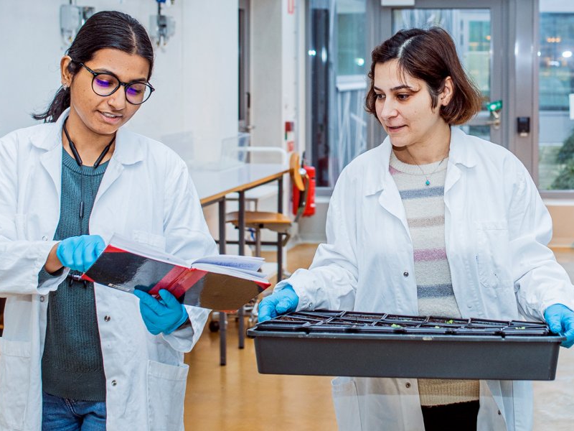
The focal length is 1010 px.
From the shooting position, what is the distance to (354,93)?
843 cm

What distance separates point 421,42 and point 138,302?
0.74 metres

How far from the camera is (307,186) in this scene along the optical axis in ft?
18.9

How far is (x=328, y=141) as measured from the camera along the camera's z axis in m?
8.42

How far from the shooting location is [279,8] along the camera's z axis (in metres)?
7.39

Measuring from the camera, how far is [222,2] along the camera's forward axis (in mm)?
6374

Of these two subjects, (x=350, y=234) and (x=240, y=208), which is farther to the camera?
(x=240, y=208)

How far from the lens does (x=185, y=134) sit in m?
5.82

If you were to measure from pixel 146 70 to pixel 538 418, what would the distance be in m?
2.30

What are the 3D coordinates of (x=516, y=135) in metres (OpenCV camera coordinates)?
(1.87, -0.66, 8.11)

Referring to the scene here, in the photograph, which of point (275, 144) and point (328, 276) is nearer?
point (328, 276)

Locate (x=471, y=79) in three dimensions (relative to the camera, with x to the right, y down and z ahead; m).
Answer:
(0.36, -0.27, 1.96)

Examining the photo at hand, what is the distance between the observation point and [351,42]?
8276 millimetres

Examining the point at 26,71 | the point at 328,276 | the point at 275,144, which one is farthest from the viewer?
the point at 275,144

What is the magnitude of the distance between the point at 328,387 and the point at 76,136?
2431 mm

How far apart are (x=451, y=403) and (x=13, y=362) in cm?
83

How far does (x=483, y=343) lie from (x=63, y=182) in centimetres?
94

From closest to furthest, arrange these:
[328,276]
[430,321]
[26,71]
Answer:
[430,321], [328,276], [26,71]

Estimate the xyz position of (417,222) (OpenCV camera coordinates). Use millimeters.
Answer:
(246, 13, 1886)

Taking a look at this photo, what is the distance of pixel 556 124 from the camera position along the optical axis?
813 centimetres

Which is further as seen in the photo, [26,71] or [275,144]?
[275,144]

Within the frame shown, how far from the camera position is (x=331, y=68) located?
27.3ft

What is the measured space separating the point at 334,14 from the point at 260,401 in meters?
4.84
